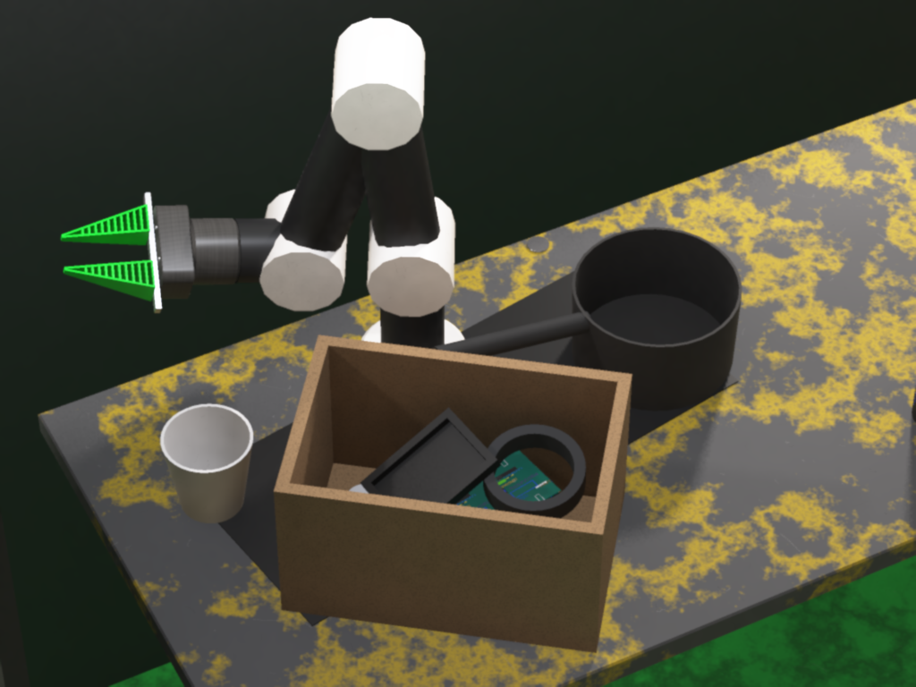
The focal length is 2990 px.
<question>Has the tray at pixel (435,464) got more than 6 metres of space between it and the camera?</question>
<answer>no</answer>
<question>So how far away from us is the cup at pixel (208,460) in this picture, in m? A rough figure will do. Reply in plain English.</question>
<answer>2.9 metres or so.</answer>
<question>the depth at the coin at pixel (538,244), in m? A rough figure will do. Reply in plain English.</question>
<answer>The depth is 3.2 metres.</answer>
<question>Estimate the distance between the camera and the spot at pixel (397,12). [m] A rough figure will do. Reply in plain English.</question>
<answer>Around 3.3 metres.</answer>
<question>the depth at the spot at pixel (914,182), in m? A rough figure will do. Reply in plain English.</question>
<answer>3.2 metres from the camera.</answer>
<question>How far back from the lens is the spot at pixel (313,129), in m? A rough figure will do. Reply in plain English.</question>
<answer>Approximately 3.3 metres.</answer>
<question>Could you figure out which of the spot at pixel (837,378) and the spot at pixel (76,503) is farther away? Reply in plain English.</question>
<answer>I'd go with the spot at pixel (76,503).</answer>
